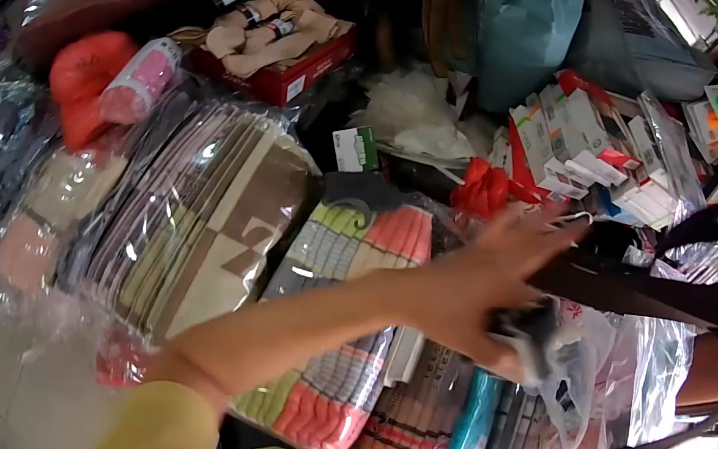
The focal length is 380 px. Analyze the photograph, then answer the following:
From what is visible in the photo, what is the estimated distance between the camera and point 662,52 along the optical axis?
53.4 centimetres

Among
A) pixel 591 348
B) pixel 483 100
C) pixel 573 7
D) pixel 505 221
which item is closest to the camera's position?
pixel 505 221

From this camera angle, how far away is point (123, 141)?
48.5 centimetres

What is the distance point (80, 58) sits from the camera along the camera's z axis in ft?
1.56

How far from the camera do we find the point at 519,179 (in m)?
0.68

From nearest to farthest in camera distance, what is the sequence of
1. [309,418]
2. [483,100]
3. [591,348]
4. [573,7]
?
[309,418] < [591,348] < [573,7] < [483,100]

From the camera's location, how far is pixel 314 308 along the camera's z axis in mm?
285

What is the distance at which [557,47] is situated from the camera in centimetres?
52.5

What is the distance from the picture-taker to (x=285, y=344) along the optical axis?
0.29 m

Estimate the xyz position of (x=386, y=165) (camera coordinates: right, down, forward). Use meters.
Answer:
(0.051, -0.111, 0.695)

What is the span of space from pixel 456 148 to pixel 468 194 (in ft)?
0.51

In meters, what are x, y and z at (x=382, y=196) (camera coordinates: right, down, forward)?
(0.029, -0.036, 0.482)

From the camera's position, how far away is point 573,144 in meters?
0.56

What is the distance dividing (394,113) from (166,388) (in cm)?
70.4

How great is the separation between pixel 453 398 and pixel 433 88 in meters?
0.68

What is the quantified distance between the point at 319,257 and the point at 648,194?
601mm

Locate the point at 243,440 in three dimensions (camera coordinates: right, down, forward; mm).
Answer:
(-184, 333, 496)

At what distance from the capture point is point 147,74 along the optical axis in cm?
46.8

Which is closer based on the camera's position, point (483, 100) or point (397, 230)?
point (397, 230)

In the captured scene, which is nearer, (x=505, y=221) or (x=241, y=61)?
(x=505, y=221)

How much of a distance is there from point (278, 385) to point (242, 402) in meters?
0.05

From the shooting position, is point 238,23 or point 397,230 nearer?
point 397,230

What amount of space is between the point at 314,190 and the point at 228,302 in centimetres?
19.9
